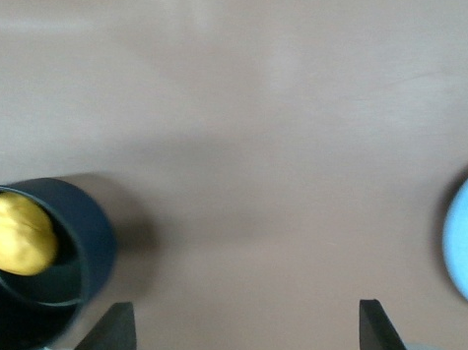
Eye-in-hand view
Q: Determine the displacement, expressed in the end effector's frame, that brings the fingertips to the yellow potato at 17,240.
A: Left 24.5 centimetres, down 3.9 centimetres and forward 21.7 centimetres
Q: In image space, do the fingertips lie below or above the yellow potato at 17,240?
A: Below
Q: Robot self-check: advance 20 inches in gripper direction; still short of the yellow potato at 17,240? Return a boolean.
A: False
